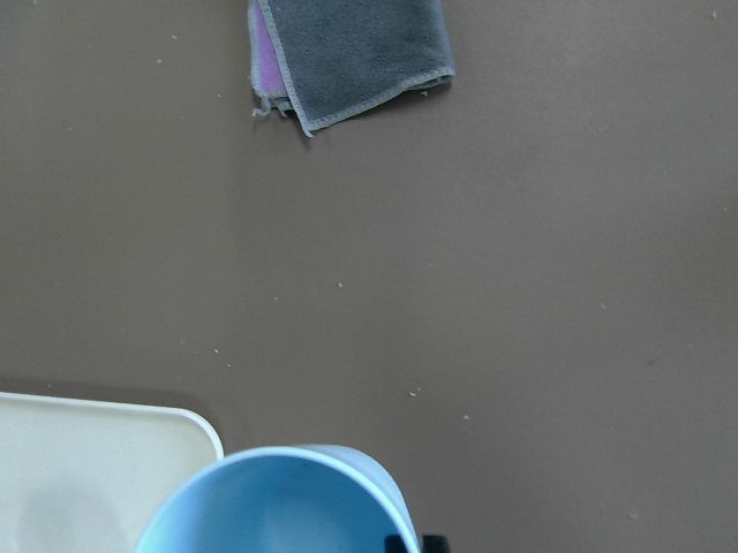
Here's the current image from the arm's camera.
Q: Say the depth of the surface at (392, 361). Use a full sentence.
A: Looking through the camera, the surface at (392, 361) is about 0.343 metres away.
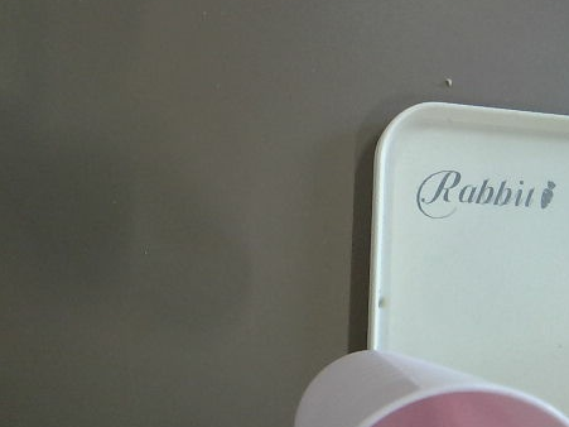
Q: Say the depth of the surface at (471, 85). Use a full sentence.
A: Looking through the camera, the surface at (471, 85) is about 0.344 metres away.
